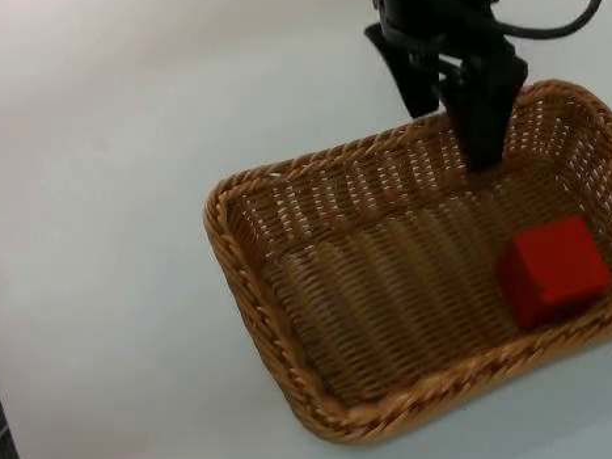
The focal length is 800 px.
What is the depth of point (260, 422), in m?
0.487
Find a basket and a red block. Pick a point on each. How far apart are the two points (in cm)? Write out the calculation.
Basket: at (358, 249), depth ≈ 54.3 cm
Red block: at (553, 273), depth ≈ 48.7 cm
Difference in the image plane ≈ 12.3 cm
Depth difference = 54.3 − 48.7 = 5.6 cm
Total distance = √(difference in the image plane² + depth difference²) = √(12.3² + 5.6²) = 13.5 cm
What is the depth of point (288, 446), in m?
0.481
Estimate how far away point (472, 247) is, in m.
0.554
